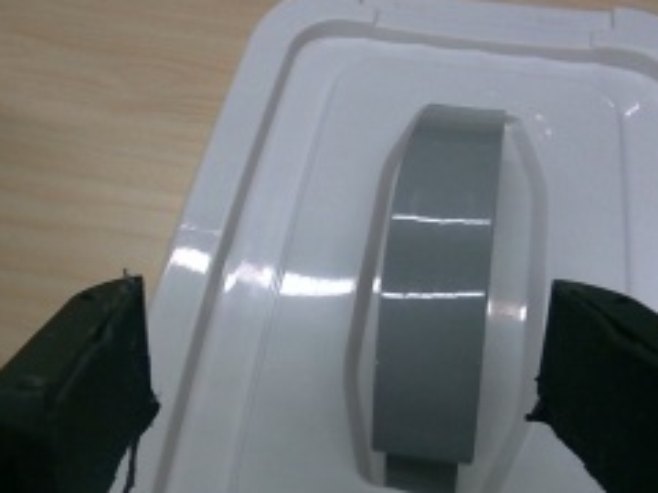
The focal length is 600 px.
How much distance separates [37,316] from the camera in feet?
0.608

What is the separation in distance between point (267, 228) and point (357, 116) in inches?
2.14

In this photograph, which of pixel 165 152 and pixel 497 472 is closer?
pixel 497 472

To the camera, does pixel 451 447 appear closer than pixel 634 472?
No

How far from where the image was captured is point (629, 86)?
0.723 feet

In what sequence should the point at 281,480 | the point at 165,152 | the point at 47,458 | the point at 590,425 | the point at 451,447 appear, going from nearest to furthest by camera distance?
the point at 47,458 < the point at 590,425 < the point at 451,447 < the point at 281,480 < the point at 165,152

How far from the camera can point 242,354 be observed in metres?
0.179

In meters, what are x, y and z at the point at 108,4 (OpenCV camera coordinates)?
(-0.095, -0.104, 0.254)

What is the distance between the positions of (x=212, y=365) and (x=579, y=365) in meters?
0.116

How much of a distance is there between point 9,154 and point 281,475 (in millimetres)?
154

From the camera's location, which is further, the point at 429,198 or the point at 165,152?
the point at 165,152

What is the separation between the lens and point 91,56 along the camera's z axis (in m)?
0.239

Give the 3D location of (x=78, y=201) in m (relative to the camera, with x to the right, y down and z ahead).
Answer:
(-0.089, -0.016, 0.206)

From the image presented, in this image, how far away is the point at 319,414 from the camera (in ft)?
0.559

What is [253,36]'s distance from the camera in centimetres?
22.8

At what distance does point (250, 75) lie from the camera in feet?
0.722

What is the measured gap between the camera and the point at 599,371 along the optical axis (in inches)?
3.31

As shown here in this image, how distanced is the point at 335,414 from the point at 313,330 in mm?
27

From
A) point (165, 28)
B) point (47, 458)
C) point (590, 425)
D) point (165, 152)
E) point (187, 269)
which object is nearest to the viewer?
point (47, 458)

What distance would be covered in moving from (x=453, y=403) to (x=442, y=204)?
4.8cm

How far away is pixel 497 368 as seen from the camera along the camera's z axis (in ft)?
0.581

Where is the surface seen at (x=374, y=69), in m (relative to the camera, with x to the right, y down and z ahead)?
(0.016, -0.065, 0.226)

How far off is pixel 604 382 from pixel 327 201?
0.429ft
